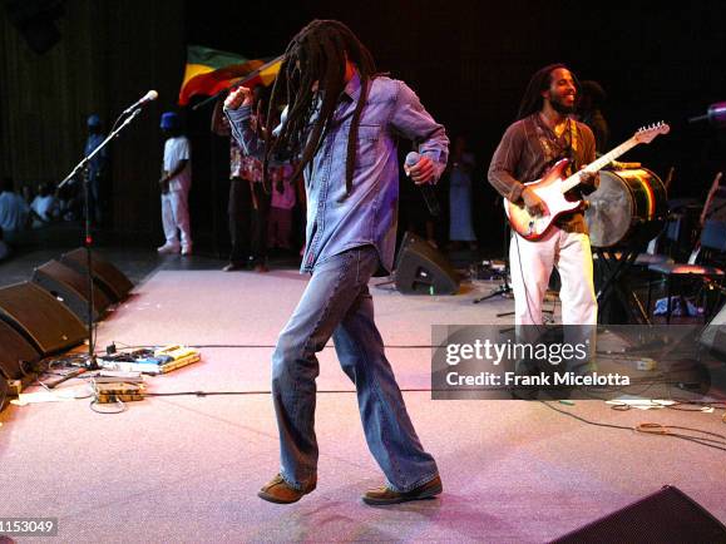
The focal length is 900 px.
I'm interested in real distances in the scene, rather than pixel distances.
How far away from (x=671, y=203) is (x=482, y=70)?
5712mm

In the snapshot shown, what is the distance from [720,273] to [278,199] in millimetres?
7588

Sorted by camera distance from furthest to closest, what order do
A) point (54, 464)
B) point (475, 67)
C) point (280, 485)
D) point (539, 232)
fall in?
point (475, 67) > point (539, 232) > point (54, 464) > point (280, 485)

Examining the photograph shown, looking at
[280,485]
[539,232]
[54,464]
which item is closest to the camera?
[280,485]

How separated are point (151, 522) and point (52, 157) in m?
15.2

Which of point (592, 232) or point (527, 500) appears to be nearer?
point (527, 500)

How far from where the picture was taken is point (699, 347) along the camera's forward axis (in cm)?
628

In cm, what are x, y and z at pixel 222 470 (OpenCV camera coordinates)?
(-68, 97, 439)

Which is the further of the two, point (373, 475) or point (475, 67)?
point (475, 67)

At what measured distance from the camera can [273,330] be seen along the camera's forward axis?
7808 millimetres

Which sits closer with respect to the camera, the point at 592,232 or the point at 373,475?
the point at 373,475

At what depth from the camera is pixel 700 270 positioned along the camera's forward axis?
7076 millimetres

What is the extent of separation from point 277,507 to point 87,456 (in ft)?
4.08

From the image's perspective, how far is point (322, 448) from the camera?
4.73 meters

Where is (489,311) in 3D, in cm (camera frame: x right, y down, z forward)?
(123, 38, 876)

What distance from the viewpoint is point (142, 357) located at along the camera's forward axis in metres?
6.45

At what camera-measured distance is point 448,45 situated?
50.8 ft

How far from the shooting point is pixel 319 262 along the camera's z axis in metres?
3.73

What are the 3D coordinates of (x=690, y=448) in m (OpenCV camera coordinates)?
(1.71, 0.92, 4.72)

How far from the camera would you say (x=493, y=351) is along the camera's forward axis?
6348 millimetres

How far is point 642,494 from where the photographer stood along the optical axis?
4.08m

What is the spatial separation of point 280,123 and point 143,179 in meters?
12.2

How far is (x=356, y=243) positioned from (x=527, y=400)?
8.03ft
